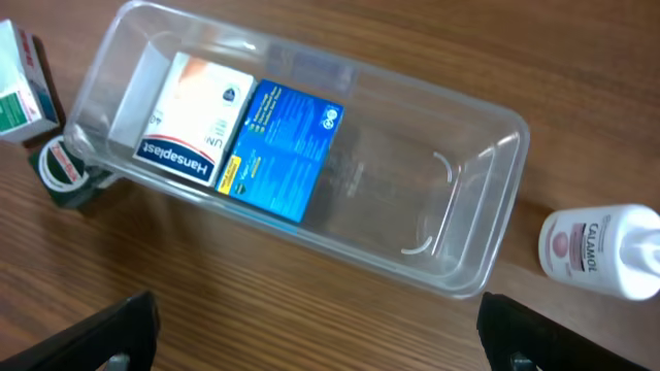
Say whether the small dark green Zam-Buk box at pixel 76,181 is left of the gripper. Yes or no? yes
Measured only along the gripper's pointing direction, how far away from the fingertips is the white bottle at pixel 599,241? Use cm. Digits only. 11.7
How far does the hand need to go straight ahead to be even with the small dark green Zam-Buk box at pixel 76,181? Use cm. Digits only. 21.4
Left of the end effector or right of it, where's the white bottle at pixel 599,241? right
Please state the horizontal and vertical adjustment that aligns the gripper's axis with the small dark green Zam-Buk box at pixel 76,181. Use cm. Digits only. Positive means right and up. -24.0, -5.8
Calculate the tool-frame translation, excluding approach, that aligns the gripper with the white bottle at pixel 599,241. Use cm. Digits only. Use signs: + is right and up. 18.4, -5.7
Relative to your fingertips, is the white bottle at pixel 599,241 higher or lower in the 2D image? higher
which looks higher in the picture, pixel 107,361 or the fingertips the fingertips
